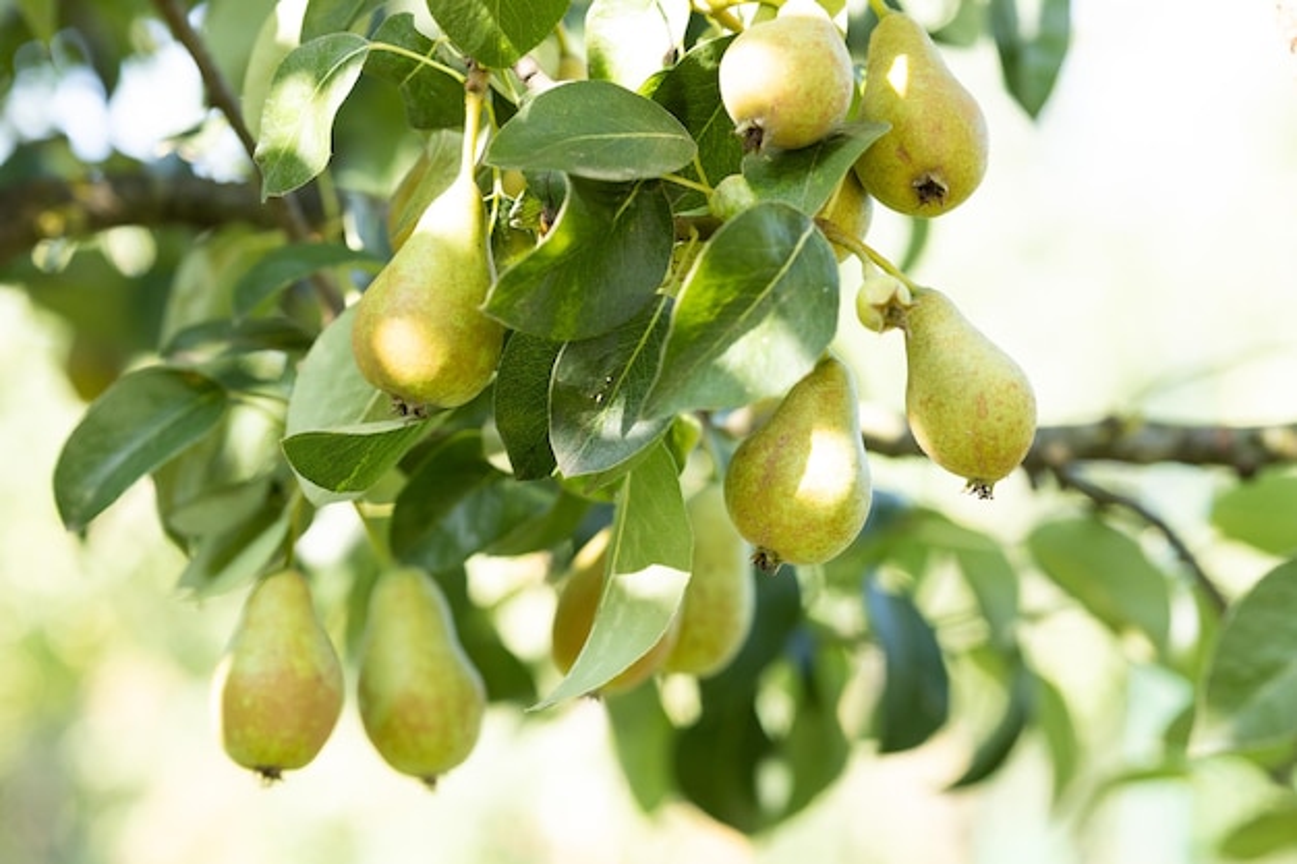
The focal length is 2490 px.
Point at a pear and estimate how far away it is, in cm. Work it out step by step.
Location: (434, 303)
Edges: (411, 407), (475, 112)
Apparent span = sqrt((475 - 411)**2 + (407 - 112)**2) = 302 px
Physical span ~ 9.4 cm
Distance = focal length * physical span / apparent span = 2490 * 9.4 / 302 = 77.5 cm
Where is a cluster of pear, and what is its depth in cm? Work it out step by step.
Location: (311, 678)
Edges: (216, 676), (481, 682)
Apparent span = sqrt((481 - 216)**2 + (682 - 676)**2) = 265 px
Physical span ~ 10.2 cm
Distance = focal length * physical span / apparent span = 2490 * 10.2 / 265 = 95.8 cm
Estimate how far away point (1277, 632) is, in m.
0.983
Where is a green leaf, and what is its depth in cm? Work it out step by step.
Location: (635, 577)
Edges: (591, 690), (674, 461)
Apparent span = sqrt((674 - 591)**2 + (690 - 461)**2) = 244 px
Physical span ~ 8.1 cm
Distance = focal length * physical span / apparent span = 2490 * 8.1 / 244 = 82.7 cm
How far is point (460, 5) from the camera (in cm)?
80.1
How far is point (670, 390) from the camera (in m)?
0.719
